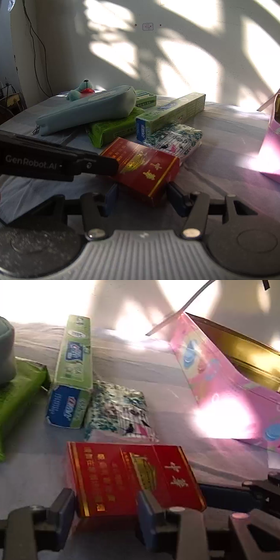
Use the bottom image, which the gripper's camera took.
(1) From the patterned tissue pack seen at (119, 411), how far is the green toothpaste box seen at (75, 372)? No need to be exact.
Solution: Roughly 45 mm.
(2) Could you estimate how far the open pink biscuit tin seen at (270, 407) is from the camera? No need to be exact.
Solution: Roughly 285 mm.
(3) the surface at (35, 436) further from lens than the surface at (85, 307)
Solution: No.
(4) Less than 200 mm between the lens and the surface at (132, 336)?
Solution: No.
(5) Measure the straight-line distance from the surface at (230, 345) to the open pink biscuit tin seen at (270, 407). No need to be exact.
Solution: Roughly 293 mm.
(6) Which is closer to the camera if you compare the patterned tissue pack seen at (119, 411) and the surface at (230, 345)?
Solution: The patterned tissue pack seen at (119, 411).
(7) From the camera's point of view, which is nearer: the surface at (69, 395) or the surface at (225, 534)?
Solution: The surface at (225, 534).
